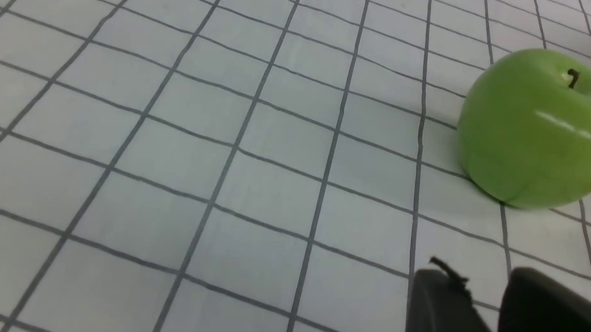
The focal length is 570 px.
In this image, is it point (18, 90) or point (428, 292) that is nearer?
point (428, 292)

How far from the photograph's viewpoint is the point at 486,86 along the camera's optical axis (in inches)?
11.82

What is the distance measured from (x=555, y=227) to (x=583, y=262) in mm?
22

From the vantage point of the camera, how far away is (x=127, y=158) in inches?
10.32

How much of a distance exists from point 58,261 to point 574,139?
0.234 metres

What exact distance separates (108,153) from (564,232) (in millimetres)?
241

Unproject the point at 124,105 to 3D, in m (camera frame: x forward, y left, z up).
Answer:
(0.284, 0.086, 0.030)

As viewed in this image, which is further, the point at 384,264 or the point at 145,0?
the point at 145,0

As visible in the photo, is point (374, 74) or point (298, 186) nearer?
point (298, 186)

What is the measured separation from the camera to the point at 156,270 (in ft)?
0.750

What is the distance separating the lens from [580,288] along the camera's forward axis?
0.969 ft

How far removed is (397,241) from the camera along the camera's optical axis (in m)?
0.279

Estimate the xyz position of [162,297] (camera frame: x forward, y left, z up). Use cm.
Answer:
(22.1, 5.2, -5.1)

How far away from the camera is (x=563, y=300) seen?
105mm

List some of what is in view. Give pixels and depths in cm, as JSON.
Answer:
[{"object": "green apple", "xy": [542, 129], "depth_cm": 28.1}]

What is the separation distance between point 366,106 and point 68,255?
193mm

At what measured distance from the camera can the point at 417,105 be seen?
1.181ft

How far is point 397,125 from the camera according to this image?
341 mm
